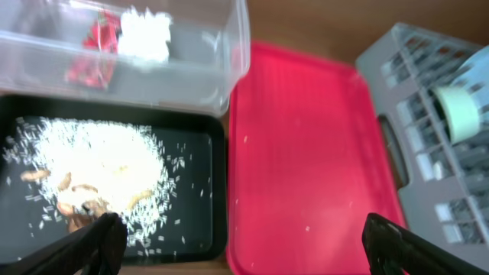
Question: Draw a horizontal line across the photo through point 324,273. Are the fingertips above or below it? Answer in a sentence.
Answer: The fingertips appear above point 324,273 in the photo.

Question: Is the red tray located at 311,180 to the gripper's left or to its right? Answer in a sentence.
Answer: I'd say right.

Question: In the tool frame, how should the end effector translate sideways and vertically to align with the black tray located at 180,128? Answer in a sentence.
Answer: Move 93 millimeters to the left and 74 millimeters down.

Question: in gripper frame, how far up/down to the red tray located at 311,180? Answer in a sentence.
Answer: In gripper coordinates, the vertical correction needed to align with the red tray located at 311,180 is 163 millimeters down.

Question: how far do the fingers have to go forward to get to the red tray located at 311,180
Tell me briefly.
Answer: Estimated 255 millimeters.

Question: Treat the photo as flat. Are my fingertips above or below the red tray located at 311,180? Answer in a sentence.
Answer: The fingertips appear below the red tray located at 311,180 in the photo.

